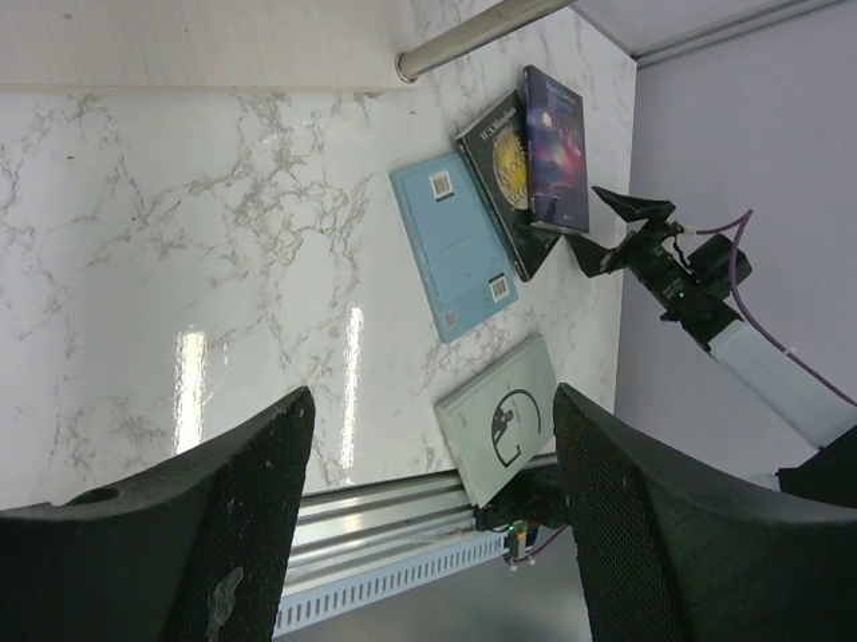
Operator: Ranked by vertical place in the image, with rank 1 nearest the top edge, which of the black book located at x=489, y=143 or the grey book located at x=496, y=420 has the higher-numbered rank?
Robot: The grey book.
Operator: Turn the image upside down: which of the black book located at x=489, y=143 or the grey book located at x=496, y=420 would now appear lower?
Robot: The black book.
